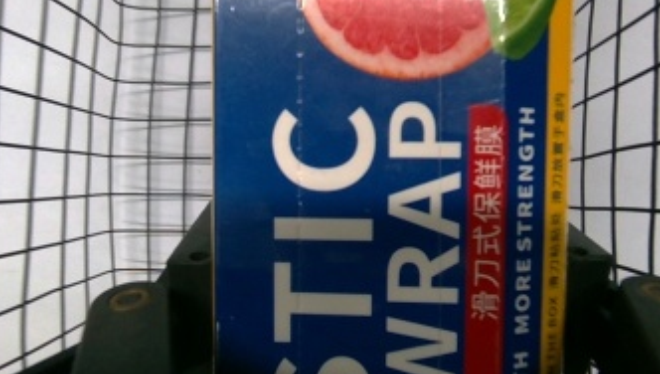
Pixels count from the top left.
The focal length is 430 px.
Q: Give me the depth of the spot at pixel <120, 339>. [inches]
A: About 2.2 in
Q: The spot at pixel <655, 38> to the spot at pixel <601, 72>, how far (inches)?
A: About 0.7 in
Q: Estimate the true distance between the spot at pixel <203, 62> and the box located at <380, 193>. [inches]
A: About 4.7 in
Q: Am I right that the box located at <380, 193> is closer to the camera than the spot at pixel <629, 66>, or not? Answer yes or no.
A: Yes
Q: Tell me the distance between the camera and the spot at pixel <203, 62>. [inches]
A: About 6.0 in
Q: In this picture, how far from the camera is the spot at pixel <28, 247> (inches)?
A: About 6.4 in
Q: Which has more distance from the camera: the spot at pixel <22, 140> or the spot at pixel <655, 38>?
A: The spot at pixel <22, 140>
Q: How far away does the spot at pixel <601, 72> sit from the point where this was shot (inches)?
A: About 5.3 in
